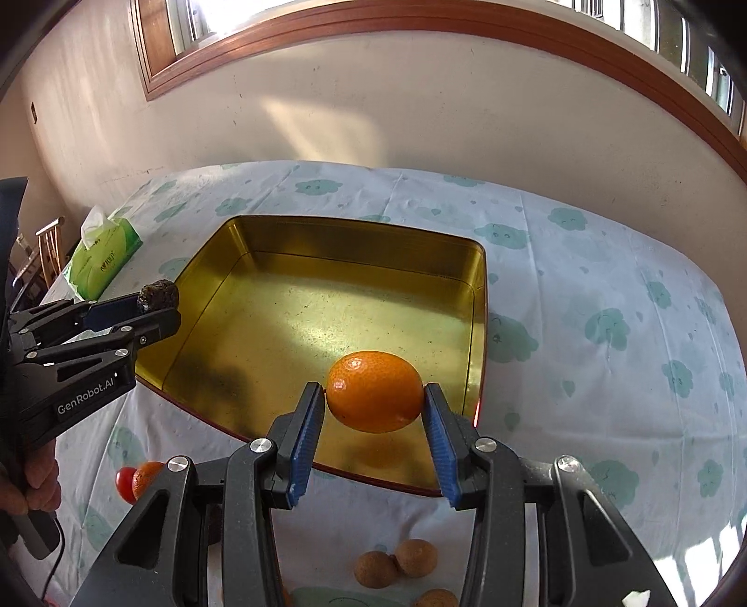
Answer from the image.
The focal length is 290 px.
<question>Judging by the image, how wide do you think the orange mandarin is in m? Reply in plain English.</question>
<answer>Just about 0.038 metres.</answer>
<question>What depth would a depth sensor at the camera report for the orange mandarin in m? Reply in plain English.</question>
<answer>0.101 metres from the camera.</answer>
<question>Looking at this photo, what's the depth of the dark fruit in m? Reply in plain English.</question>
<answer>It's roughly 0.152 metres from the lens.</answer>
